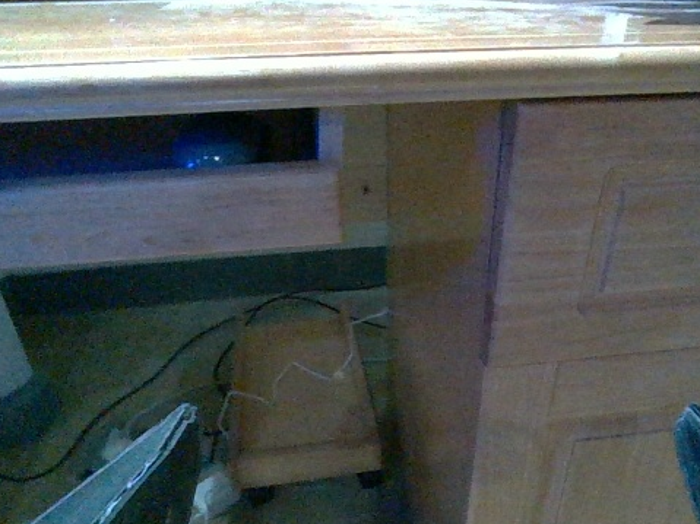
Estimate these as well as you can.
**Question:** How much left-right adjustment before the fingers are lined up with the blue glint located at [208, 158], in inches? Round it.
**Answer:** From here, 4in to the left.

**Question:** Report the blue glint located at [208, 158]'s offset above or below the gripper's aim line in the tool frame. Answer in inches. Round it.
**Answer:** Move 1in down.

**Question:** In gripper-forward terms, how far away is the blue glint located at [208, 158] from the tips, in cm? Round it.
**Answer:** 24cm ahead.

